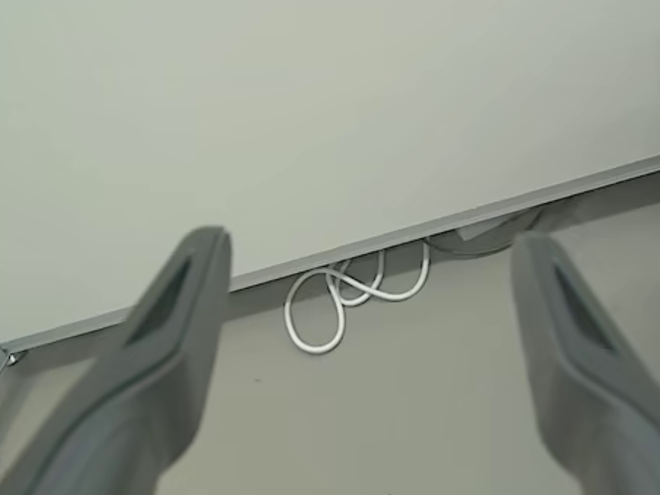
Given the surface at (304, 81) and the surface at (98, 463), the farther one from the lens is the surface at (304, 81).
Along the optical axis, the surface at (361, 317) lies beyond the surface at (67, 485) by 79.6 cm.
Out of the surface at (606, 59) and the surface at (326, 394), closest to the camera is the surface at (606, 59).
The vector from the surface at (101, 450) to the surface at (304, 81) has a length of 68.3 cm.
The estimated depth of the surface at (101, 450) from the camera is 7.3 cm.
